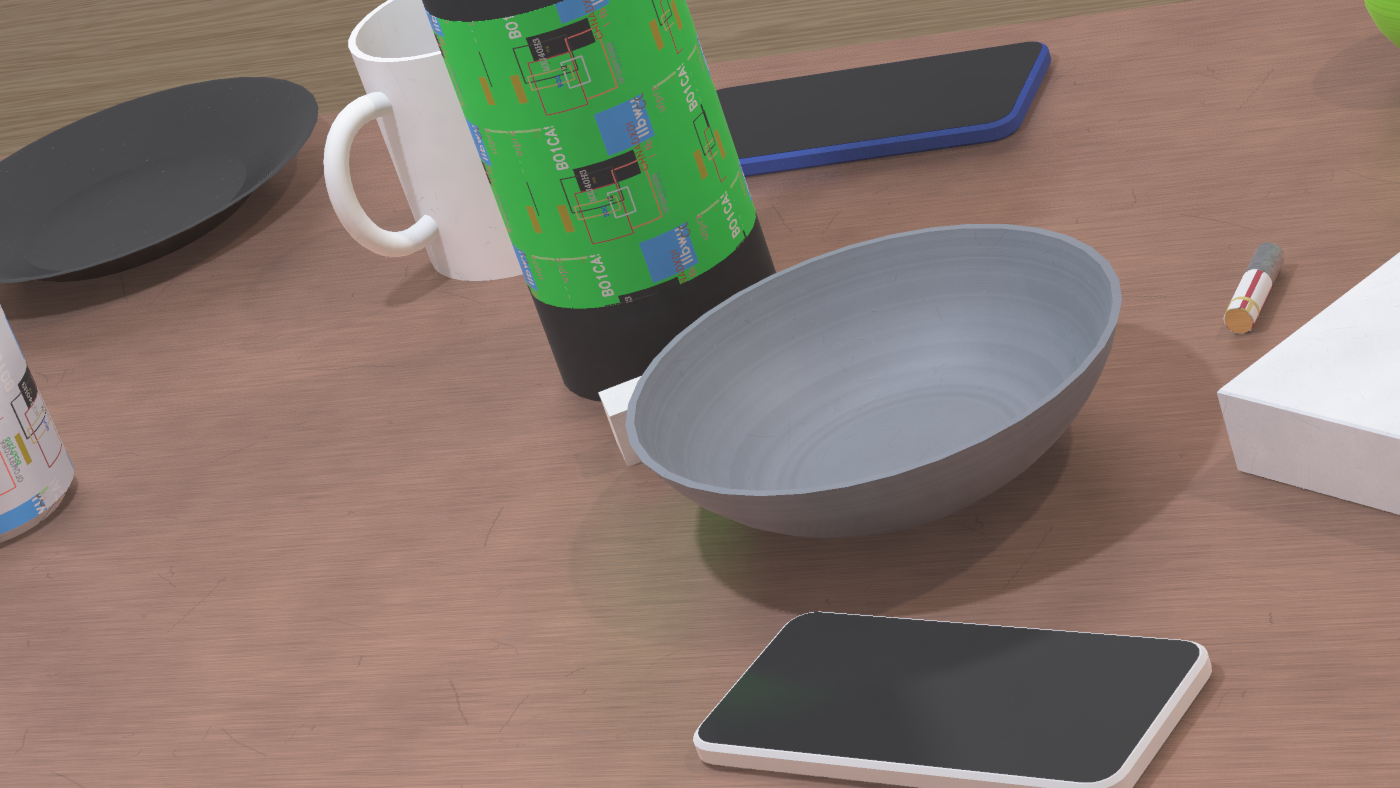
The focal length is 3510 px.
<question>Please report the distance between the lens and the bowl located at x=880, y=380. Answer in m. Format: JSON</question>
<answer>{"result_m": 1.208}</answer>
<question>Please estimate how far the phone located at x=954, y=704 lies from the plate located at x=145, y=176. Answer in m. Format: JSON</question>
<answer>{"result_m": 0.697}</answer>
<question>The battery located at x=1254, y=288 is how far from the bowl located at x=880, y=380? Answer in m. Format: JSON</question>
<answer>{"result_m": 0.131}</answer>
<question>What is the distance between the surface at x=1212, y=549 and the surface at x=979, y=313, measured point to point? Answer in m. Format: JSON</question>
<answer>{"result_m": 0.166}</answer>
<question>distance from the surface at x=905, y=418 to the surface at x=911, y=691? Answer in m. Format: JSON</question>
<answer>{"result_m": 0.174}</answer>
